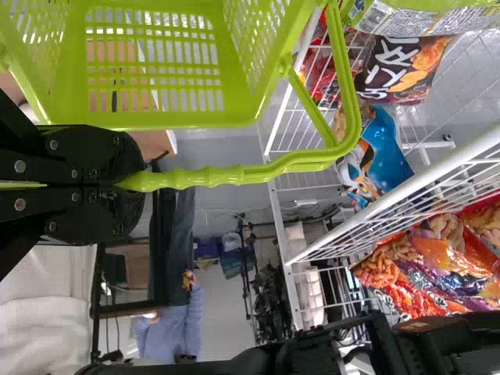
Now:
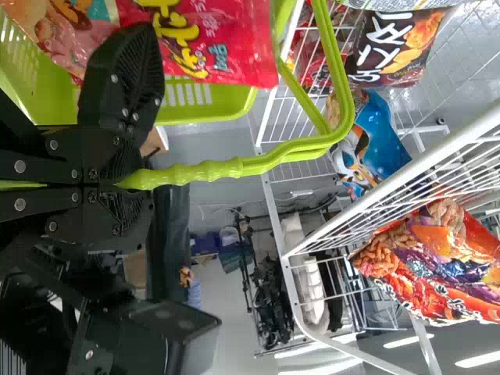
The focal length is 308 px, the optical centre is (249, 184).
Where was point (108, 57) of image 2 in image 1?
moved
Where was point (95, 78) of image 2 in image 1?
moved
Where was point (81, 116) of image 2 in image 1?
moved
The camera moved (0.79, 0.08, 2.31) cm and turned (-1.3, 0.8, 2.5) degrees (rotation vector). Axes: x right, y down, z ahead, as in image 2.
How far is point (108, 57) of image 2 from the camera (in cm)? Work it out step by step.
Match in image 1: it moved, so can't triangulate
Depth by eye ≈ 16.2 cm
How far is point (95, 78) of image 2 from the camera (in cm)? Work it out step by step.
Match in image 1: it moved, so can't triangulate
Depth by eye ≈ 15.5 cm
